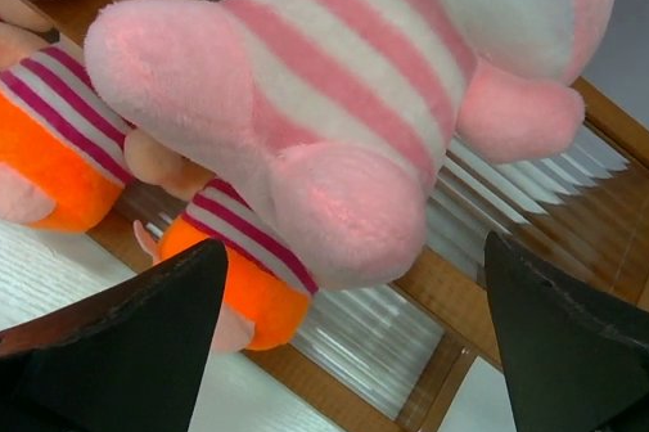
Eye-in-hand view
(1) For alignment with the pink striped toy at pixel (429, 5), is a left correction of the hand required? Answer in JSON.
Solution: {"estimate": false}
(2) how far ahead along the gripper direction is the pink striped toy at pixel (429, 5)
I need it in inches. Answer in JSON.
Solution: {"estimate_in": 2.0}
